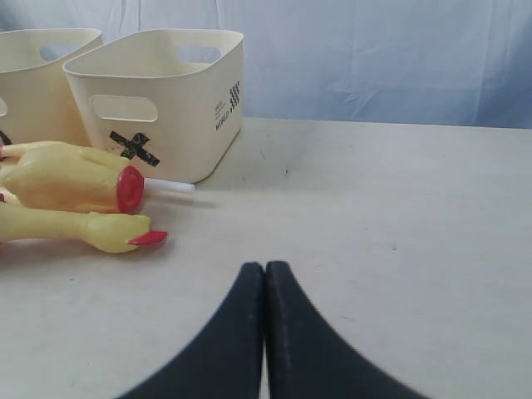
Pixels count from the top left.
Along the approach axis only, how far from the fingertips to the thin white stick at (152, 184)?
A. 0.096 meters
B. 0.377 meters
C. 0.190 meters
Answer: B
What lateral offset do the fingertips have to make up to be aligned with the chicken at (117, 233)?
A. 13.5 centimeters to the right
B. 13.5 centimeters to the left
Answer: B
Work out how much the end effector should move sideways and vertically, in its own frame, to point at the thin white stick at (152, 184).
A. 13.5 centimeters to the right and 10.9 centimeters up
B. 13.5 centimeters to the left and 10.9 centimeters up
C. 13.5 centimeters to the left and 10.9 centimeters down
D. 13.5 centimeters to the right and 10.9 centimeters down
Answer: C
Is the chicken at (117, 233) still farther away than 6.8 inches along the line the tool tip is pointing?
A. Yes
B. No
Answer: A
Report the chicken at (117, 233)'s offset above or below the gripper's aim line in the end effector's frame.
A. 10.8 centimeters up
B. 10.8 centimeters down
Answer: B
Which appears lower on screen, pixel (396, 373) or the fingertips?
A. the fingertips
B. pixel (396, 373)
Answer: B
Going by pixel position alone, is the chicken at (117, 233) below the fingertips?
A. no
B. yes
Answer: A
